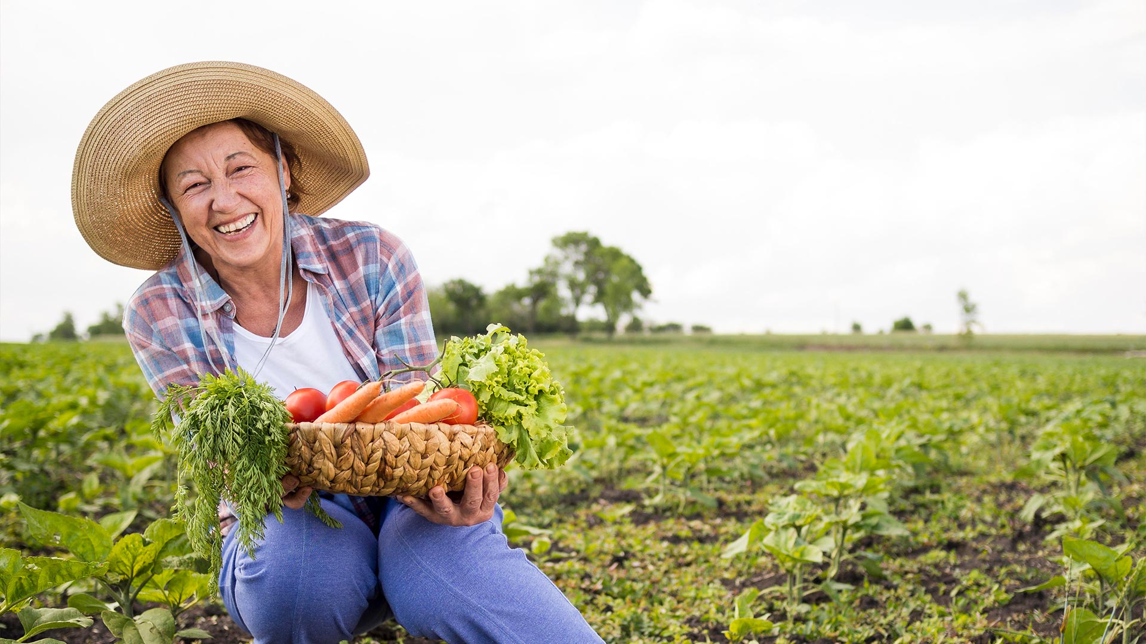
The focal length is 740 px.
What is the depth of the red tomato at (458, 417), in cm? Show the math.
Opposite edges: (426, 401), (477, 401)
Actual span ≈ 12.7 cm
Span in the image = 477 - 426 = 51 px
Depth = focal length · actual span / span in the image = 740 · 12.7 / 51 = 184.3 cm
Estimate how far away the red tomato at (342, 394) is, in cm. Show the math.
Opposite edges: (325, 408), (361, 383)
Actual span ≈ 10.7 cm
Span in the image = √((361 - 325)² + (408 - 383)²) = 44 px
Depth = focal length · actual span / span in the image = 740 · 10.7 / 44 = 180.0 cm
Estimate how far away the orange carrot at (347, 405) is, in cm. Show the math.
Opposite edges: (318, 422), (381, 382)
Actual span ≈ 17.0 cm
Span in the image = √((381 - 318)² + (422 - 382)²) = 75 px
Depth = focal length · actual span / span in the image = 740 · 17.0 / 75 = 167.7 cm
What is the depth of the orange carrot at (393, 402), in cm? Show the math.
Opposite edges: (362, 421), (418, 380)
Actual span ≈ 16.0 cm
Span in the image = √((418 - 362)² + (421 - 380)²) = 69 px
Depth = focal length · actual span / span in the image = 740 · 16.0 / 69 = 171.6 cm
